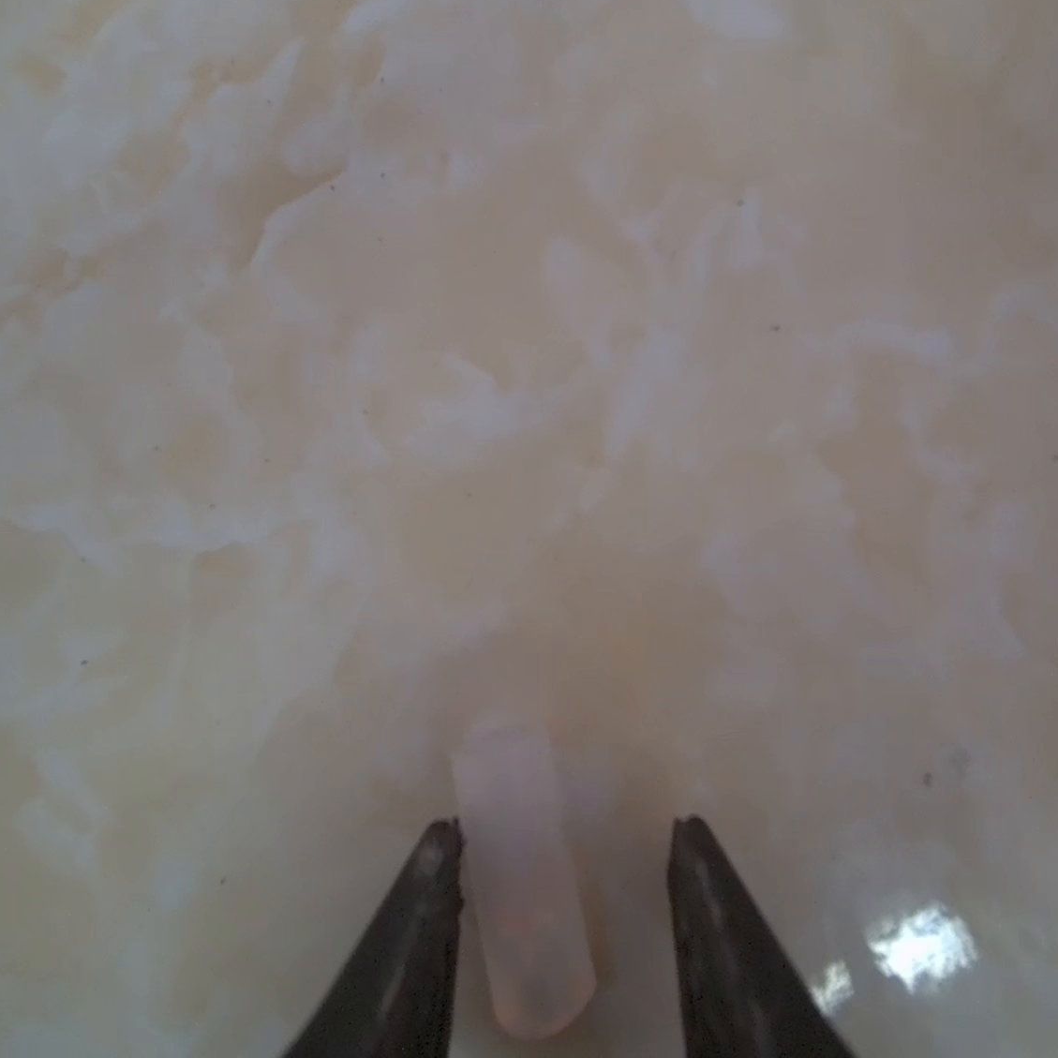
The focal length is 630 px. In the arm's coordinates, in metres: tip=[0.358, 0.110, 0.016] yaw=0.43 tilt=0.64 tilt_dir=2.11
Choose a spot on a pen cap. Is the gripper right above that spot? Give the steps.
Pen cap: pixel (523, 897)
Spot straight below the gripper: (558, 841)
Offset right in the picture ~ -0.006 m
Offset up in the picture ~ -0.008 m
Picture right, in the arm's axes = (cos(yaw), sin(yaw)) = (cos(0.43), sin(0.43)) = (0.909, 0.417)
Picture up, in the arm's axes = (-sin(yaw), cos(yaw)) = (-0.417, 0.909)
Move = offset right * picture right + offset up * picture up = -0.006 * (0.909, 0.417) + (-0.008) * (-0.417, 0.909) = (-0.002, -0.010) m
Target = tip + move = (0.358, 0.110) + (-0.002, -0.010) = (0.356, 0.100) m
Length of the move = sqrt((-0.002)**2 + (-0.010)**2) = 0.010 m
Lined up (within 0.02 m)? 0.010 < 0.02, so yes
